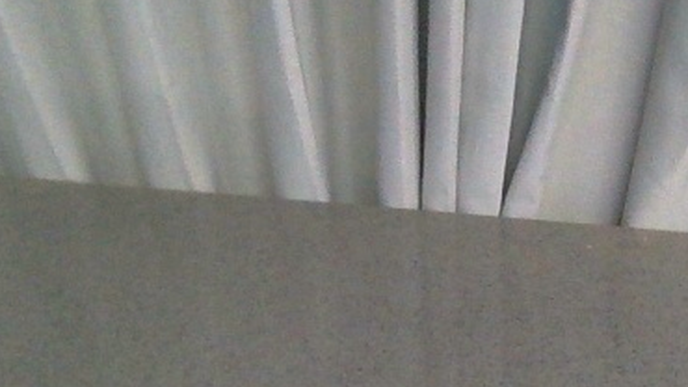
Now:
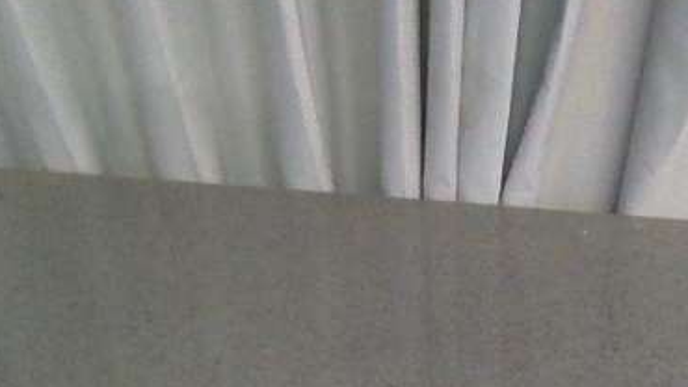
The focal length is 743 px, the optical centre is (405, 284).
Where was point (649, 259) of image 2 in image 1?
[656, 274]
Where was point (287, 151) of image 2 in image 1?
[281, 160]
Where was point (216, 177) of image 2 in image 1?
[209, 186]
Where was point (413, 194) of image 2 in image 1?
[411, 204]
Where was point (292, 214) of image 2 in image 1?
[287, 225]
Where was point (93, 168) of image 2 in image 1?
[82, 176]
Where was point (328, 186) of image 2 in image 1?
[324, 197]
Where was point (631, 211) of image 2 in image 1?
[636, 223]
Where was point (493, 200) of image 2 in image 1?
[494, 211]
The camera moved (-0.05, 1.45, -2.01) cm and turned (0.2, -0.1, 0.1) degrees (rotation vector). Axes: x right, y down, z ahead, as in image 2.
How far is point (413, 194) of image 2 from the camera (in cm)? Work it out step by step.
Match in image 1: (411, 204)
Lens distortion: small
Corrected for the turn = (411, 204) rotated by (-0.2, 0.1, -0.1) degrees = (412, 207)
Shift in y = 207 − 194 = 13 px
Pixels from centre = 207 − 284 = -77 px
Depth = (focal length × move down − pixels from centre × move ahead) / shift = (743 × 1.45 − (-77) × (-2.01)) / 13 = (1077.35 − 154.77) / 13 = 922.58 / 13 = 71.0 cm
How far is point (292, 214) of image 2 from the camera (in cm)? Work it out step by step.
Match in image 1: (287, 225)
Lens distortion: small
Corrected for the turn = (287, 225) rotated by (-0.2, 0.1, -0.1) degrees = (288, 228)
Shift in y = 228 − 214 = 14 px
Pixels from centre = 228 − 284 = -56 px
Depth = (focal length × move down − pixels from centre × move ahead) / shift = (743 × 1.45 − (-56) × (-2.01)) / 14 = (1077.35 − 112.56) / 14 = 964.79 / 14 = 68.9 cm
